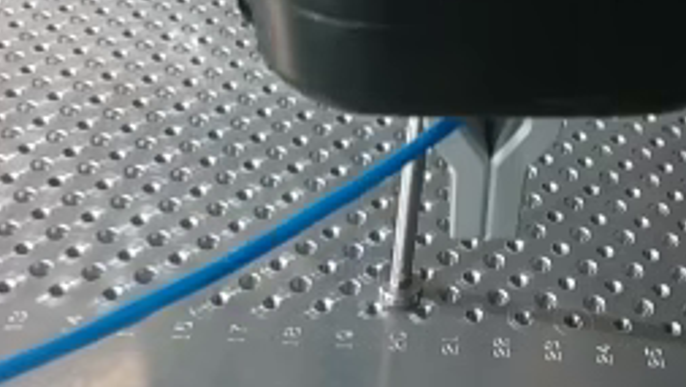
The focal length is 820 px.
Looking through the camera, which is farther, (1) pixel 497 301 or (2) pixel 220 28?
(2) pixel 220 28

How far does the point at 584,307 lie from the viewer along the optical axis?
0.327 m

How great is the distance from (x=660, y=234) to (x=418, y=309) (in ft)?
0.395

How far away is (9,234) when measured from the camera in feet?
1.160

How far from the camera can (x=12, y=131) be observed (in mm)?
398

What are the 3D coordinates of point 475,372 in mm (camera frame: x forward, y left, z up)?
(304, -49, -66)

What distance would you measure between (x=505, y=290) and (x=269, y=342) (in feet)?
0.318

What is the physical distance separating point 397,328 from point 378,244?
0.146 feet

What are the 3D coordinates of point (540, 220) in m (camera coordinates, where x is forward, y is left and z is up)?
(0.364, -0.089, -0.012)

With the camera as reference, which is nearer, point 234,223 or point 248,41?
point 234,223

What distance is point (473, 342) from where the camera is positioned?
0.313 m

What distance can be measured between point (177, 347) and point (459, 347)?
10.4 cm

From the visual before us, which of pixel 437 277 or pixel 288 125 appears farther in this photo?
pixel 288 125

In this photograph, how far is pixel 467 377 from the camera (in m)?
0.301

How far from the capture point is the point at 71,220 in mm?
355

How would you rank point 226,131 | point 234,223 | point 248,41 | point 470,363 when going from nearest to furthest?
point 470,363, point 234,223, point 226,131, point 248,41

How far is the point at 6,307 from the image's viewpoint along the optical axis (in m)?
0.321

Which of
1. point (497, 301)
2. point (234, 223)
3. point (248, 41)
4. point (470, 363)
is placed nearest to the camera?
point (470, 363)

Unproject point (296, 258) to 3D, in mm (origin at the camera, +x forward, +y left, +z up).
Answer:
(343, 19, -27)

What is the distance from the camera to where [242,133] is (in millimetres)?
401

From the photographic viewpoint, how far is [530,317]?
0.323 metres

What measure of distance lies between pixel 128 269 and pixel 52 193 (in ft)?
0.189

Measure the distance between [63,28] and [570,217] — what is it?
0.288m
